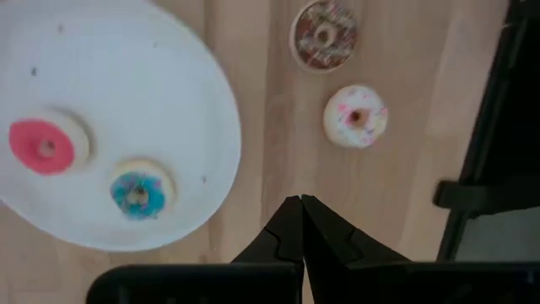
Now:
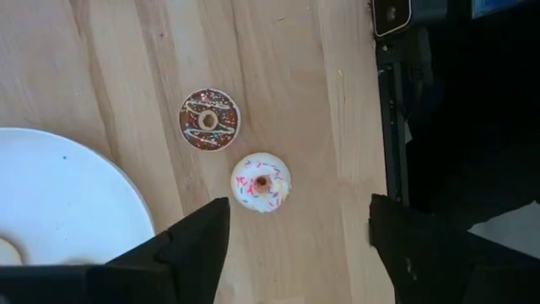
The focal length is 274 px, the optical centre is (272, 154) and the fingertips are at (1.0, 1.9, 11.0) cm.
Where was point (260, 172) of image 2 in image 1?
[364, 104]
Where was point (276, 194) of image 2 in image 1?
[371, 131]
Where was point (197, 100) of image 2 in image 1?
[322, 8]
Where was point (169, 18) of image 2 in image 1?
out of view
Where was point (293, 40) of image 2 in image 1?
out of view
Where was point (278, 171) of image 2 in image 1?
[383, 107]
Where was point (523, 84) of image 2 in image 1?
out of view
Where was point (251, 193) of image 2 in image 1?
[346, 125]
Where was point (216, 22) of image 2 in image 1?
out of view
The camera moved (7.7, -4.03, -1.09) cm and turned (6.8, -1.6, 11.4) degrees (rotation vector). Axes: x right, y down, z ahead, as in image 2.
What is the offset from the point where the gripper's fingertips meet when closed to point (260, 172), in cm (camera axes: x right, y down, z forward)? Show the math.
Match in image 1: (364, 104)
Lens distortion: small
Without the rotation = (364, 104) rotated by (-6.8, 1.6, -11.4) degrees = (362, 119)
Parallax in x = 362 - 260 = 102 px
Pixels from centre = 362 - 272 = 90 px
Depth = (focal length * move right - pixels from centre * move ahead) / parallax = (274 * 7.7 - 90 * (-1.09)) / 102 = (2109.8 - (-98.1)) / 102 = 2207.9 / 102 = 21.6 cm
Right of the camera = (x - centre x) * depth / focal length = (260 - 272) * 21.6 / 274 = -0.9 cm
Down from the camera = (y - centre y) * depth / focal length = (172 - 154) * 21.6 / 274 = 1.4 cm
Offset = (right, down, depth) - fingertips = (-0.9, 1.4, 21.6) - (1.0, 1.9, 11.0) = (-1.9, -0.5, 10.6) cm
Would the fingertips close on that exact spot? no
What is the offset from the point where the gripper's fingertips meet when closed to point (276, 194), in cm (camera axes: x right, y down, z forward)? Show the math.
Match in image 1: (371, 131)
Lens distortion: small
Without the rotation = (371, 131) rotated by (-6.8, 1.6, -11.4) degrees = (376, 143)
Parallax in x = 376 - 276 = 100 px
Pixels from centre = 376 - 272 = 104 px
Depth = (focal length * move right - pixels from centre * move ahead) / parallax = (274 * 7.7 - 104 * (-1.09)) / 100 = (2109.8 - (-113.36)) / 100 = 2223.16 / 100 = 22.2 cm
Right of the camera = (x - centre x) * depth / focal length = (276 - 272) * 22.2 / 274 = 0.3 cm
Down from the camera = (y - centre y) * depth / focal length = (194 - 154) * 22.2 / 274 = 3.2 cm
Offset = (right, down, depth) - fingertips = (0.3, 3.2, 22.2) - (1.0, 1.9, 11.0) = (-0.7, 1.3, 11.2) cm
Would the fingertips close on that exact spot? no
